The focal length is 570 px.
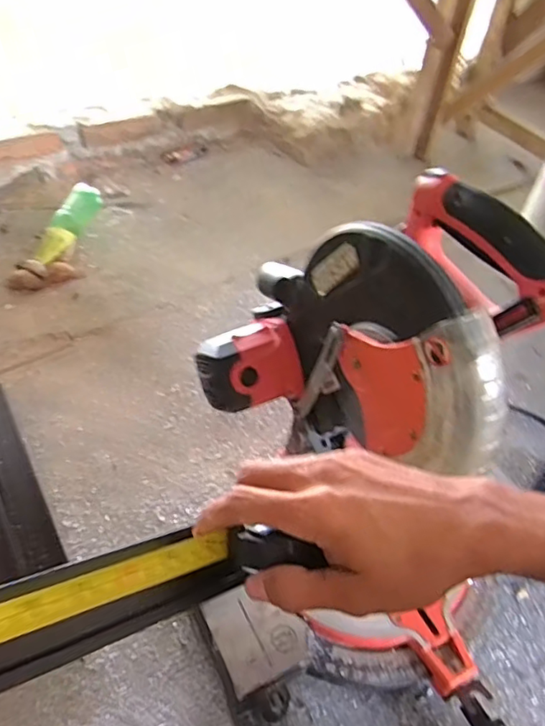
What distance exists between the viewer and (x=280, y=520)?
0.987ft

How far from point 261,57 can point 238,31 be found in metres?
0.095

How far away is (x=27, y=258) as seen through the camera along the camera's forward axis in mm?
1047

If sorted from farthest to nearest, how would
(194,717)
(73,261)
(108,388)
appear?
(73,261)
(108,388)
(194,717)

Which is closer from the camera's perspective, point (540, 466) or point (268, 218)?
point (540, 466)

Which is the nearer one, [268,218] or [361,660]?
[361,660]

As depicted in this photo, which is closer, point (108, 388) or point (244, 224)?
point (108, 388)

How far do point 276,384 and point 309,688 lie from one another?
0.339 metres

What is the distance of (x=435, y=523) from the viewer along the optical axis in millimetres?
300

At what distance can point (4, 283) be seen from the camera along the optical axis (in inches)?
39.03

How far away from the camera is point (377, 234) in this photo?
19.34 inches

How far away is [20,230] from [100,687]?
0.836 meters

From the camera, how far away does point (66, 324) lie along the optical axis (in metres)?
0.955

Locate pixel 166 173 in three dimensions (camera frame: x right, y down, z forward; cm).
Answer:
(-24.6, -44.0, 131.0)

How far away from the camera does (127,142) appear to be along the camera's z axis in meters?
1.248

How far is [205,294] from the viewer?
1.041m

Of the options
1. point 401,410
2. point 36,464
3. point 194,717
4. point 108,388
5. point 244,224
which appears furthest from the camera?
point 244,224

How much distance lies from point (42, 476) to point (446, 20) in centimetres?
116.7

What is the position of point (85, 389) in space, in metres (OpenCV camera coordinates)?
(-0.290, 0.041, 0.874)

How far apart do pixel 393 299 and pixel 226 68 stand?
1.382m

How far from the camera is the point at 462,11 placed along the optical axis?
3.796 ft

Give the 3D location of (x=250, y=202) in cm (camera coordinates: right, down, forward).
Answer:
(-4.9, -35.0, 123.7)

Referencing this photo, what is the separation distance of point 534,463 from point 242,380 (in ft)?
1.600
